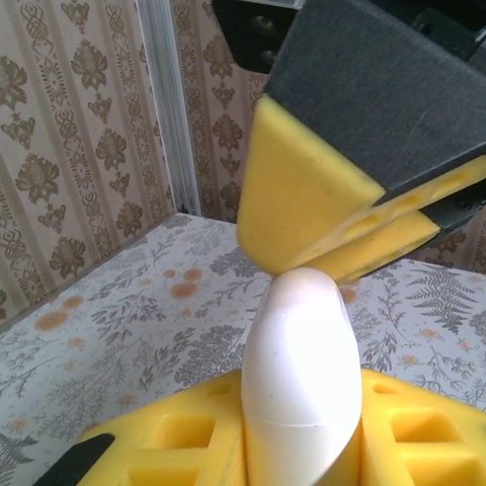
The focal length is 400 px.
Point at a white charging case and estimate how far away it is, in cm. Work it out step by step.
Position in the image: (300, 345)
Edges: (241, 377), (360, 377)
Size in pixels = 360 − 241 = 119 px
Real size ≈ 2.0 cm
Distance = focal length × real size ÷ size in pixels = 400 × 2.0 ÷ 119 = 6.7 cm
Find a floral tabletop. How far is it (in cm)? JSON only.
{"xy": [119, 335], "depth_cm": 51.7}
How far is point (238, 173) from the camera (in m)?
0.800
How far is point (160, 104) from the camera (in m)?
0.757
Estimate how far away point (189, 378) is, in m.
0.456
